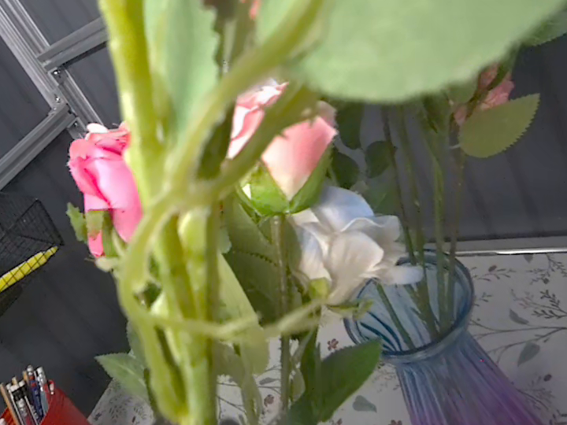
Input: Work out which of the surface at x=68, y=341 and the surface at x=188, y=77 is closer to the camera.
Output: The surface at x=188, y=77
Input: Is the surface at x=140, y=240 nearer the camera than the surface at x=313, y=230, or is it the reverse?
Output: The surface at x=140, y=240
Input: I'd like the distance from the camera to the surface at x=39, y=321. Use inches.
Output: Roughly 34.1 inches
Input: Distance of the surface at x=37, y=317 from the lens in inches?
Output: Roughly 33.9 inches
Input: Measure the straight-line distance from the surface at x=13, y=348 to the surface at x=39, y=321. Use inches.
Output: Roughly 2.2 inches
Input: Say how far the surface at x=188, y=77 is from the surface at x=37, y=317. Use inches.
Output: Roughly 35.7 inches
